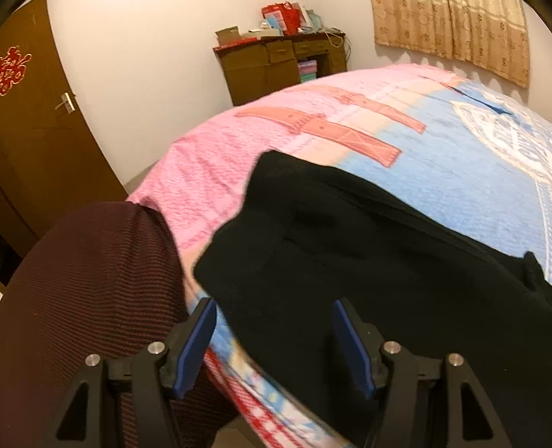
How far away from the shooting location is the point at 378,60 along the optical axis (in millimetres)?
1744

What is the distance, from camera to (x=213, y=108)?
1.873 meters

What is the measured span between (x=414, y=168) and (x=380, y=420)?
246mm

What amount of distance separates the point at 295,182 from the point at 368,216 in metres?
0.064

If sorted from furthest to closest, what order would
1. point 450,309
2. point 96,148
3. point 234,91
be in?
point 234,91, point 96,148, point 450,309

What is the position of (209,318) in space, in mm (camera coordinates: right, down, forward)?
(-32, 45, 103)

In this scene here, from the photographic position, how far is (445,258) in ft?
0.438

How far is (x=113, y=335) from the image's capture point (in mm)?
131

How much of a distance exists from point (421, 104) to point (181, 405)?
1.726 ft

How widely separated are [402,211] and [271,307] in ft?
0.396

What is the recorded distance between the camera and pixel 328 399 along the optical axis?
10.8 cm

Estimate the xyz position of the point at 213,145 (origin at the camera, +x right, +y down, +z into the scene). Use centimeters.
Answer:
(-9.1, -11.6, 31.7)

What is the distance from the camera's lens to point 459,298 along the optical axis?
0.115 metres

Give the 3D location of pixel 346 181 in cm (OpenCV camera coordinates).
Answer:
(5.5, -3.4, 17.7)

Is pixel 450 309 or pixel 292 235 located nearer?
pixel 450 309

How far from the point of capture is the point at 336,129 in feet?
0.926

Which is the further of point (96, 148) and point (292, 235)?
point (96, 148)

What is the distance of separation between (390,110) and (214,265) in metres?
0.345

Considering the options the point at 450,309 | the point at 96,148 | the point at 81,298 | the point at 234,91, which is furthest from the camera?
the point at 234,91

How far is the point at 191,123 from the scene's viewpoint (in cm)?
180.7

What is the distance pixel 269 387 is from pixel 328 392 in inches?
1.65

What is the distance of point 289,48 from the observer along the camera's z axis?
1.435 m

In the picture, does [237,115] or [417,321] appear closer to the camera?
[417,321]
